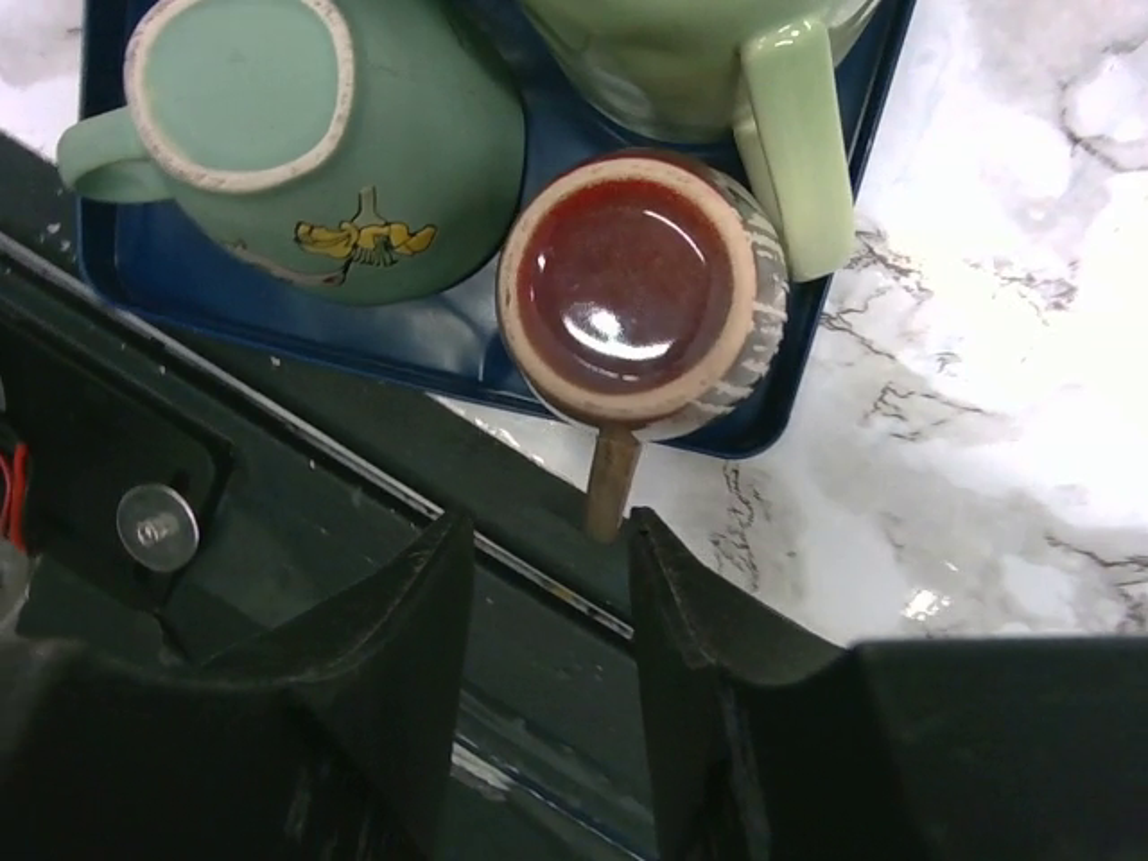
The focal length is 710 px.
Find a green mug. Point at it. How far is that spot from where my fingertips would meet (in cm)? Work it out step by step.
Where the fingertips would meet: pixel (549, 527), depth ≈ 14.9 cm
Green mug: pixel (341, 142), depth ≈ 14.1 cm
Ahead = object depth − fingertip depth = 14.1 − 14.9 = -0.8 cm
Right of the fingertips ≈ -4.2 cm
Down from the fingertips ≈ -7.8 cm
Straight-line distance = √(ahead² + right² + down²) = √((-0.8)² + (-4.2)² + (-7.8)²) = 8.9 cm
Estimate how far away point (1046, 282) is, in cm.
18.1
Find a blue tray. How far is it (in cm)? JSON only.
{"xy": [146, 259], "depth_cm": 21.7}
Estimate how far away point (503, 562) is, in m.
0.23
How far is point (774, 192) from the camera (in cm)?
13.6
